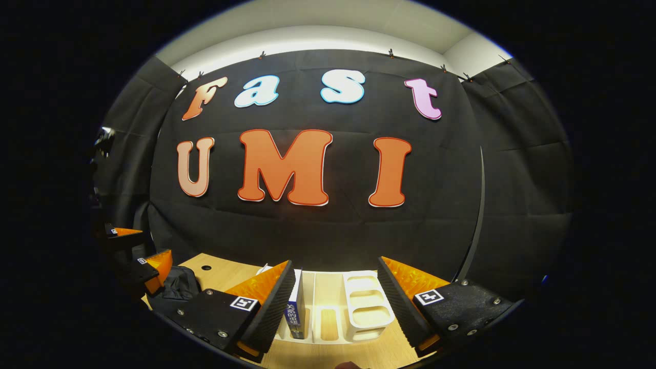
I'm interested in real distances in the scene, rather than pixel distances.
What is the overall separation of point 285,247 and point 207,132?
67.5 cm

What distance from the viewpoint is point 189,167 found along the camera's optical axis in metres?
0.557

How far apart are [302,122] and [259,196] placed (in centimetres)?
35.3

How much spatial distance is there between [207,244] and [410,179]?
1.026 m

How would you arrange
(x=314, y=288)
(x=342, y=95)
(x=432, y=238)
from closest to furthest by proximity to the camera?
1. (x=314, y=288)
2. (x=342, y=95)
3. (x=432, y=238)

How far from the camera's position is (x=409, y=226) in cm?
64.3

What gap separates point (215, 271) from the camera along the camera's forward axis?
1.695ft

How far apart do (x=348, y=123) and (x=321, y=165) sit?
0.211 metres

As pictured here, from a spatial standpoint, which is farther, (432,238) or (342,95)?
(432,238)

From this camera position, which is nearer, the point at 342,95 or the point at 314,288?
the point at 314,288

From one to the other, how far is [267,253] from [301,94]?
78.7cm

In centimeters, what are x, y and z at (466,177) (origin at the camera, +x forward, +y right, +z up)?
(62.8, 71.5, 6.9)

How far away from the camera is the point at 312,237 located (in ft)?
2.068

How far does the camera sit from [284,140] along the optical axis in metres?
0.560

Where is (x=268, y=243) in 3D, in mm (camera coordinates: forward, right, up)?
(631, -258, -267)

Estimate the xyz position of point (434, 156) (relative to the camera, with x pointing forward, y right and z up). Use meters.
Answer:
(0.606, 0.470, 0.162)

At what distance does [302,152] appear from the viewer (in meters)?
0.564

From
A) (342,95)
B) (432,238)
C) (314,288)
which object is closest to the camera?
(314,288)

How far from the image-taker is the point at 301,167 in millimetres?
571

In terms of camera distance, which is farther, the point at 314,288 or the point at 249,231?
the point at 249,231

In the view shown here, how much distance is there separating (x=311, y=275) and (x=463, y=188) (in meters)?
0.821

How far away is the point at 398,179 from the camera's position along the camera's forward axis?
1.980 feet

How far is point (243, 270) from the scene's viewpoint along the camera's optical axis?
58.7cm
